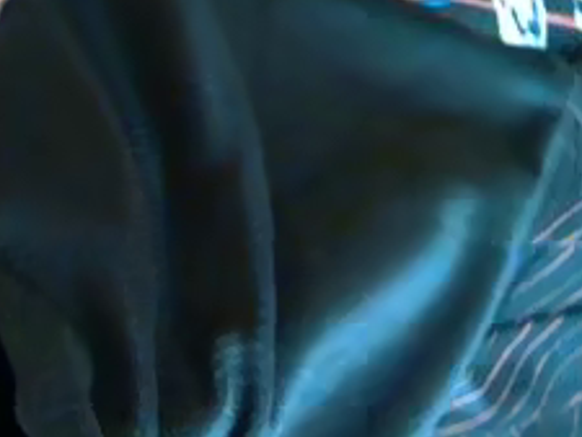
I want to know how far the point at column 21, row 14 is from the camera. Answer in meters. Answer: 0.192 m
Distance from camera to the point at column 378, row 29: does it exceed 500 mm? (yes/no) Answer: no
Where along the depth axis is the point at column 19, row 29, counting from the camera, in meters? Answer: 0.190 m
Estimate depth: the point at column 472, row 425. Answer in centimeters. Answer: 35.2 cm
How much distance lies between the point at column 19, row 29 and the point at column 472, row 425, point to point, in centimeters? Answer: 24.4 cm
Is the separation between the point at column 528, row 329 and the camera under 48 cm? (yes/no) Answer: yes
